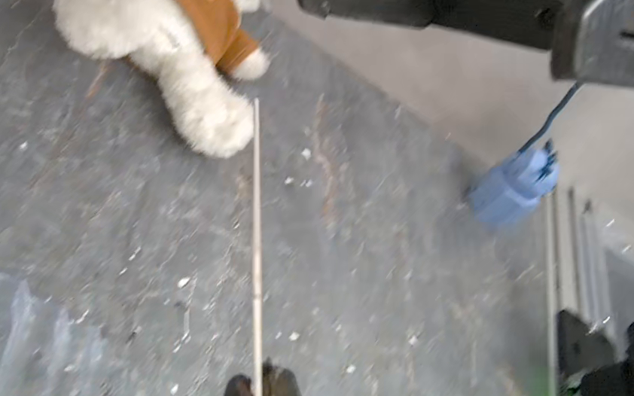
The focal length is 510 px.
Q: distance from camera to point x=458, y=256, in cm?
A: 61.2 centimeters
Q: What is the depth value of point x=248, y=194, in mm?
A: 507 millimeters
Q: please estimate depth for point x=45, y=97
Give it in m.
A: 0.445 meters
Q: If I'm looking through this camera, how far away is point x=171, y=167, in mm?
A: 477 millimeters
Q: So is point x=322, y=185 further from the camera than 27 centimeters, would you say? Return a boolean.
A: True
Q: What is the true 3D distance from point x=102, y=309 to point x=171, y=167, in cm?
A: 14.3 centimeters
